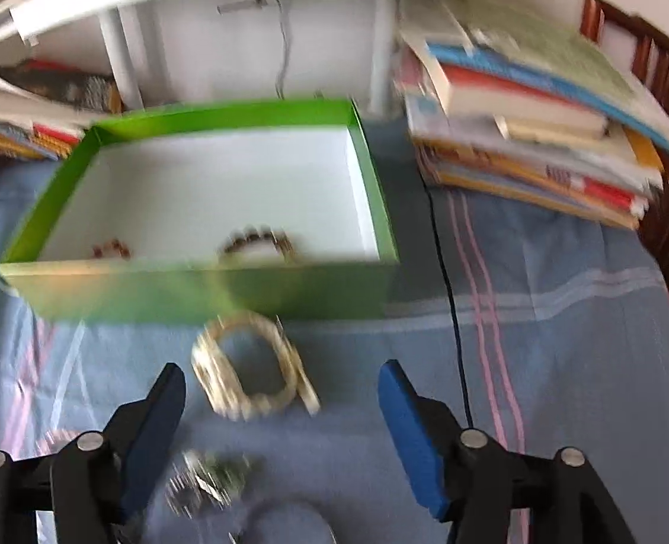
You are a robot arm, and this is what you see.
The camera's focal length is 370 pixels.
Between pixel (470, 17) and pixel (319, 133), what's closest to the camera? pixel (470, 17)
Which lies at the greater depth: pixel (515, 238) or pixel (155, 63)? pixel (155, 63)
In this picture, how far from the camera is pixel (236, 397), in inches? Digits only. 7.3
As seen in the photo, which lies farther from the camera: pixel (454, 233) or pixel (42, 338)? pixel (454, 233)
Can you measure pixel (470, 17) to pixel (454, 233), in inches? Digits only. 7.9
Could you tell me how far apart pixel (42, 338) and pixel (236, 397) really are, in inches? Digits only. 7.3
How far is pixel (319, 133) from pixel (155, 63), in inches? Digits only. 12.2
